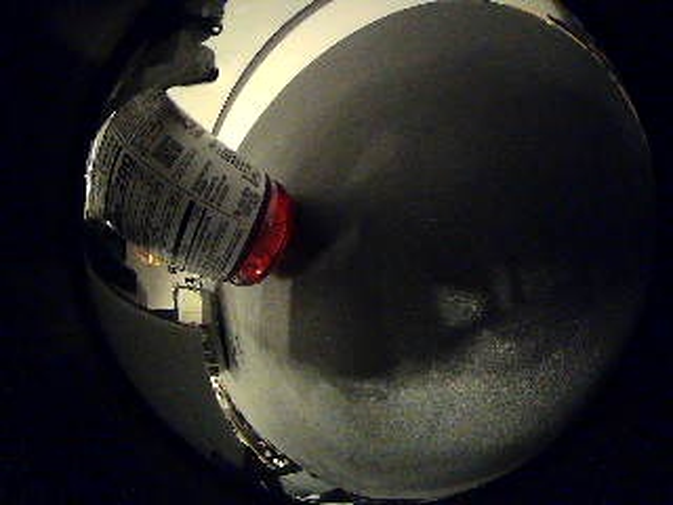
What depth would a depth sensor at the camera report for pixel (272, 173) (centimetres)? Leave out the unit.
16.4
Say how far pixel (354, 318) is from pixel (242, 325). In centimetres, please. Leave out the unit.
15.0
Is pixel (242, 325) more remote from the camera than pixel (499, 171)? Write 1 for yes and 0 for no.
1
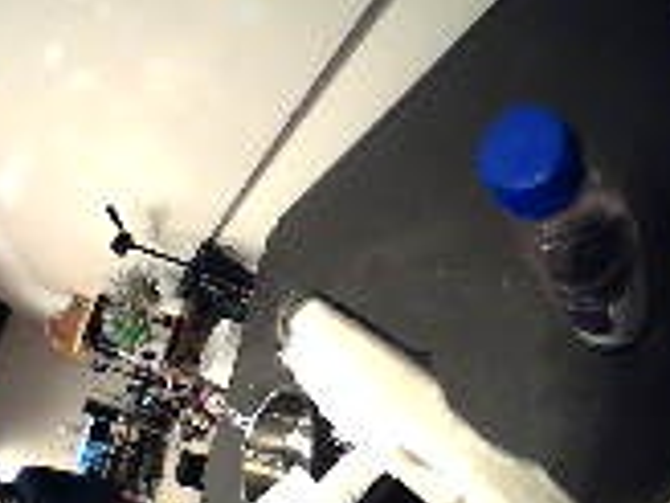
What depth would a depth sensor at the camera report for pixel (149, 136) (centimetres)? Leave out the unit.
79.2
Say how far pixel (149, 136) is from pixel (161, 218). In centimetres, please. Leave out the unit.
43.0
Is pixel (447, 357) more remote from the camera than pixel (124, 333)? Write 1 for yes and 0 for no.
0
